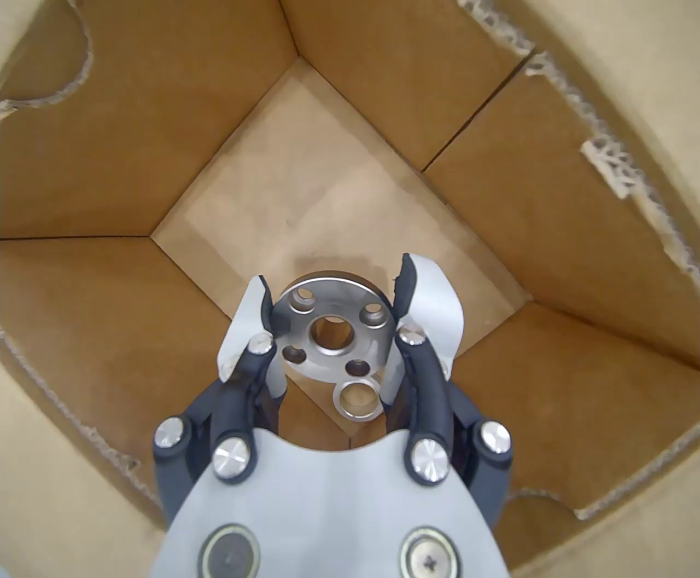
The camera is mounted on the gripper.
The camera's distance to point (129, 264) comes out to 202 mm.
As for point (332, 250) and point (140, 342), the farther away is point (332, 250).
The 3D distance between point (544, 390) and point (129, 264) comes to 311 mm.
Point (543, 258) has a depth from the camera of 146 mm.
